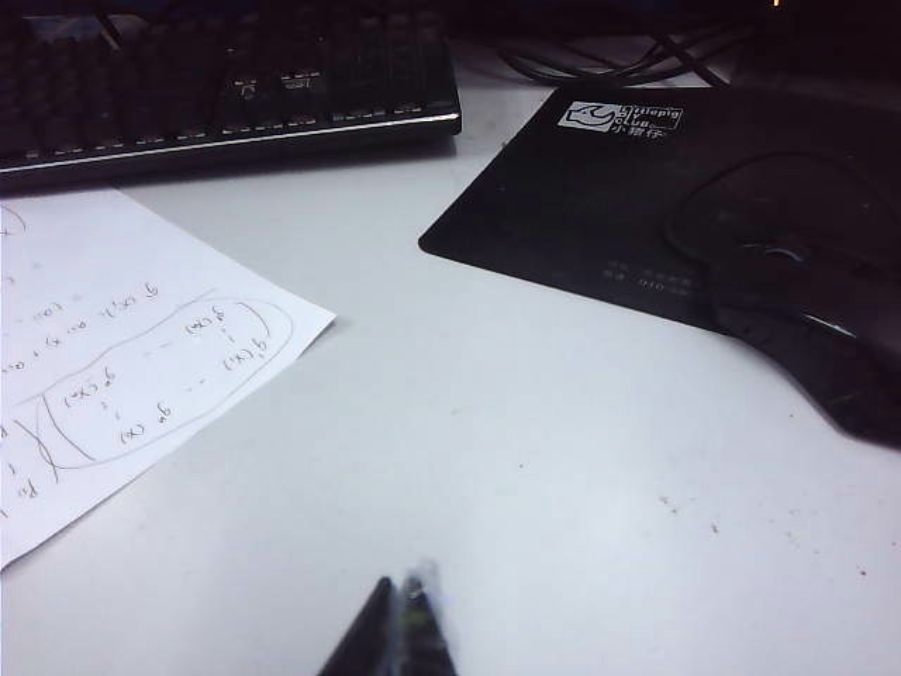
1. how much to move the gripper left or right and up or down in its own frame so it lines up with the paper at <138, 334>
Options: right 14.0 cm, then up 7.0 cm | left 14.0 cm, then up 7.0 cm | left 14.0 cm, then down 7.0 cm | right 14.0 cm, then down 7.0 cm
left 14.0 cm, then down 7.0 cm
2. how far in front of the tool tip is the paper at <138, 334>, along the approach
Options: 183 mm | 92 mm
183 mm
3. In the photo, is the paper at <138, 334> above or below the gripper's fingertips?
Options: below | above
above
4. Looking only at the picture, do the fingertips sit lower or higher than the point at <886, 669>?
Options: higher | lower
higher
